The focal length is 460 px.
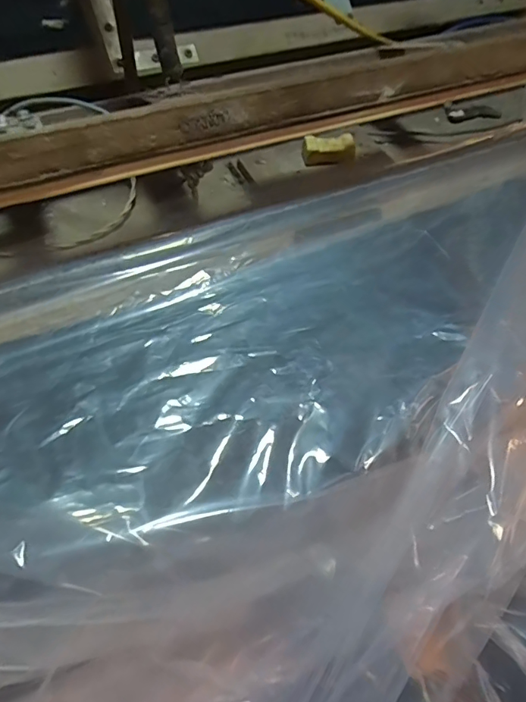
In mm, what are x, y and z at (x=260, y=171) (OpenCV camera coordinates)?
(-3, -171, 437)

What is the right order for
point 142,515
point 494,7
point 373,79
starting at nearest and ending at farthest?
point 142,515
point 373,79
point 494,7

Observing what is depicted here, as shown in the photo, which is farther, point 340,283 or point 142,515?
point 340,283

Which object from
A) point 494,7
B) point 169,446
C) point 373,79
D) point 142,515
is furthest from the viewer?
point 494,7

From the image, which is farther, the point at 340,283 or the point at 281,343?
the point at 340,283

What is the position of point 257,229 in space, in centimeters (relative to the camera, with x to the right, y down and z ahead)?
(-0.5, -10.5, 39.5)

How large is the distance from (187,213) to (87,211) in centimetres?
9.1

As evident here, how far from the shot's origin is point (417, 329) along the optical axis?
36.2cm

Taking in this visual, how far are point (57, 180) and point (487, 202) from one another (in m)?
0.393

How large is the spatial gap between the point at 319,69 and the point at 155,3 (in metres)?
0.193

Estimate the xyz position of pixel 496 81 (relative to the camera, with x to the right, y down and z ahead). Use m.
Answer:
(0.212, -0.244, 0.414)

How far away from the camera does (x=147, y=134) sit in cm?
30.5

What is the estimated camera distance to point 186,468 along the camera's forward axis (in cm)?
29.4

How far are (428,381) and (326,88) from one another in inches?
9.15

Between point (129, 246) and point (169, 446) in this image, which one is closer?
point (169, 446)

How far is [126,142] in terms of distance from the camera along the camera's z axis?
301 millimetres

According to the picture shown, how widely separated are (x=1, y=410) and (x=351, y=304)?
10.46 inches

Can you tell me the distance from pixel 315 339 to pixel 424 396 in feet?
0.294

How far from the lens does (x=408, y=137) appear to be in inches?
20.04

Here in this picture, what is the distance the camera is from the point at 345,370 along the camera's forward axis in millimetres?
340

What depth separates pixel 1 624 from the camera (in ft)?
0.755

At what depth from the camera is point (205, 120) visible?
316 mm

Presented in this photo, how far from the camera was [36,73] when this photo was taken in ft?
1.352
